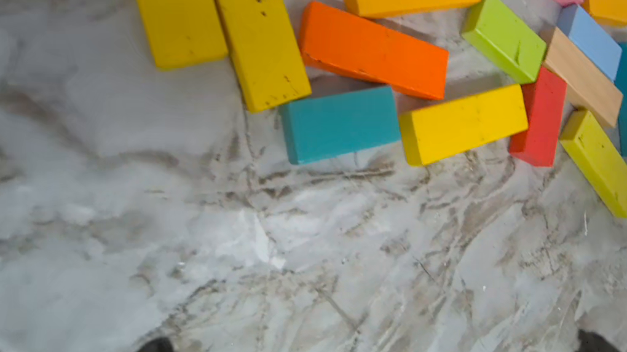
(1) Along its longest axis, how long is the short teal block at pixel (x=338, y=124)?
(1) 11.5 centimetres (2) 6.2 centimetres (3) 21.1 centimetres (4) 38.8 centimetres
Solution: 2
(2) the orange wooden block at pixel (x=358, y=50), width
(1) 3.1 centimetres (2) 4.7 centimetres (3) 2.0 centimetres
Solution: 1
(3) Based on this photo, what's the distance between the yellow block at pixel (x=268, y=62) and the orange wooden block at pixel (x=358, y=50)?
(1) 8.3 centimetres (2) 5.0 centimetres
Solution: 2
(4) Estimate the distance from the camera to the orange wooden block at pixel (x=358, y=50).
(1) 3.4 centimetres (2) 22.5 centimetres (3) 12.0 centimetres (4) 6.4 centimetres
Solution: 2
